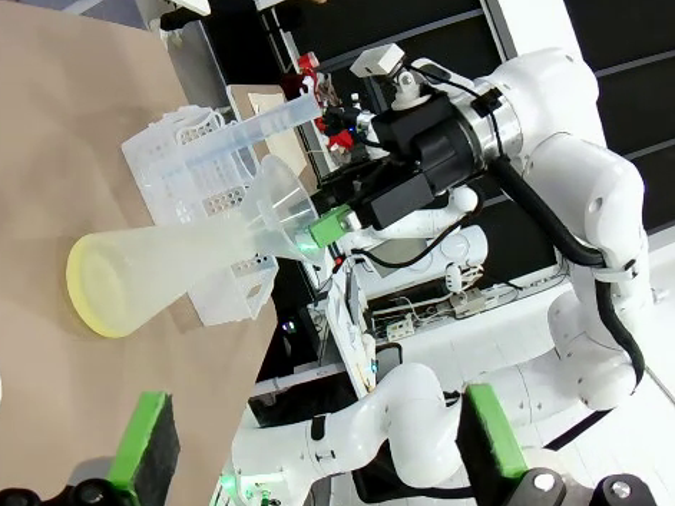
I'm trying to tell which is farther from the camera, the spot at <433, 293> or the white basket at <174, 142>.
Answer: The spot at <433, 293>
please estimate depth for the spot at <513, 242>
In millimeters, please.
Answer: 4717 millimeters
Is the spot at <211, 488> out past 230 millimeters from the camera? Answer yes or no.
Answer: Yes
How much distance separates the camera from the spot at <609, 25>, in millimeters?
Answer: 3846 millimeters
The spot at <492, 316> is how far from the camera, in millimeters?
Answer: 4783 millimeters
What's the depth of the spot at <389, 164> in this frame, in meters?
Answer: 0.456 meters
